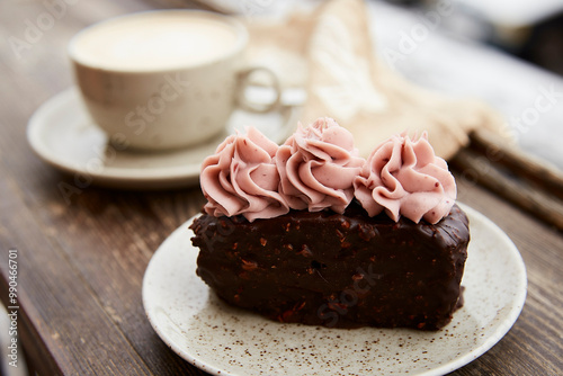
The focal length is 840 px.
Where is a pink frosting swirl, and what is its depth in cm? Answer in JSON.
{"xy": [407, 181], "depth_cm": 33.9}
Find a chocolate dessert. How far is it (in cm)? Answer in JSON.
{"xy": [332, 230], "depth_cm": 33.8}
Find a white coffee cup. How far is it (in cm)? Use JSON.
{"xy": [163, 75], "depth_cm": 43.9}
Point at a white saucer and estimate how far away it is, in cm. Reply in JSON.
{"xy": [128, 167], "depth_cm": 46.1}
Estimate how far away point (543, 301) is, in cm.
36.8
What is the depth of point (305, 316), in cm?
35.3
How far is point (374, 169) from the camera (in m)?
0.34
